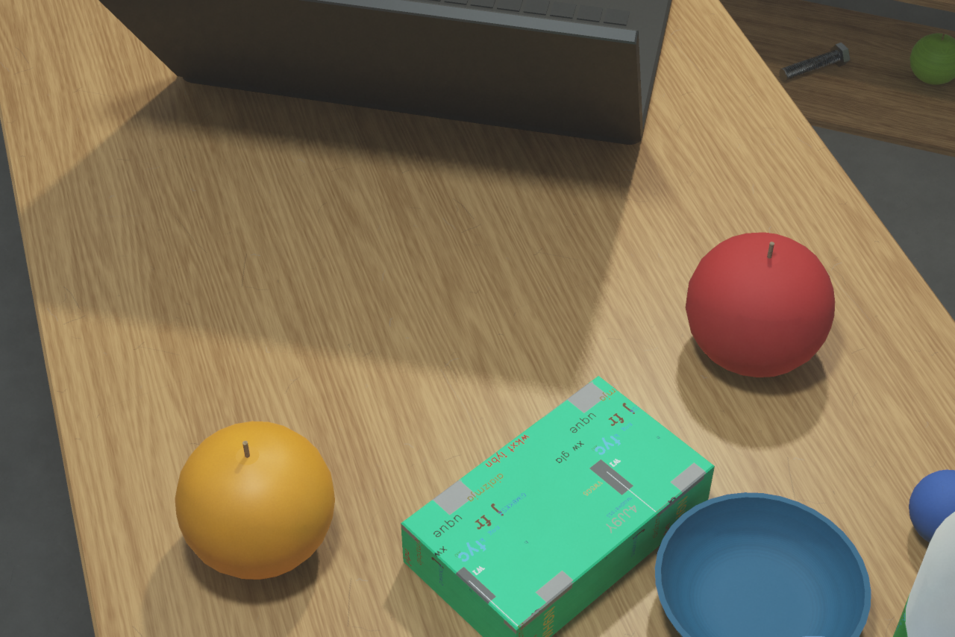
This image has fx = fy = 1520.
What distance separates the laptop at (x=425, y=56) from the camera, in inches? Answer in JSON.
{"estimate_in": 34.6}
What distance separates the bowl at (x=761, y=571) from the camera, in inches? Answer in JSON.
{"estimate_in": 30.1}
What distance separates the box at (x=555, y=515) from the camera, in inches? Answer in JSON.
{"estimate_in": 29.5}
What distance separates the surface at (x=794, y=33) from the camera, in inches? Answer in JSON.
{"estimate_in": 95.2}
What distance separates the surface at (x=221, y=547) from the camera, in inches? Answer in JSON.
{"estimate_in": 28.5}
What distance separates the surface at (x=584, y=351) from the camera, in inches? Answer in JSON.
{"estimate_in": 34.2}
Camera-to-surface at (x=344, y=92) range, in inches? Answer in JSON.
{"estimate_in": 39.0}
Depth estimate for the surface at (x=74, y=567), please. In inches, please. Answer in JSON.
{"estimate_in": 69.1}
